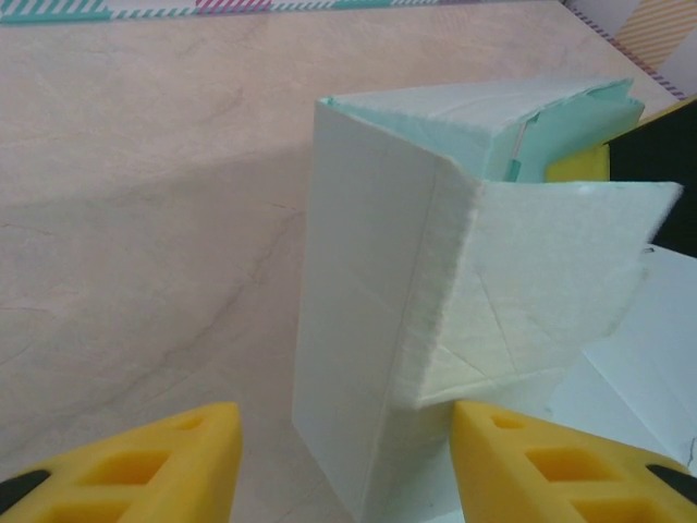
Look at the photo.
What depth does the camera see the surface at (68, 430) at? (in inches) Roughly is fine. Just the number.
8

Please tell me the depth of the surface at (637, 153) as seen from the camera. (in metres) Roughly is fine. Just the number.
0.16

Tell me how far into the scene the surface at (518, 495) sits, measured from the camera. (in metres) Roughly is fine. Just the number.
0.06

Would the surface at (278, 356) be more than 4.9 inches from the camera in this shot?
Yes.

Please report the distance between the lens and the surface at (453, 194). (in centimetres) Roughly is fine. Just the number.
7

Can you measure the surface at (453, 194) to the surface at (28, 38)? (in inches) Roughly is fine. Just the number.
18

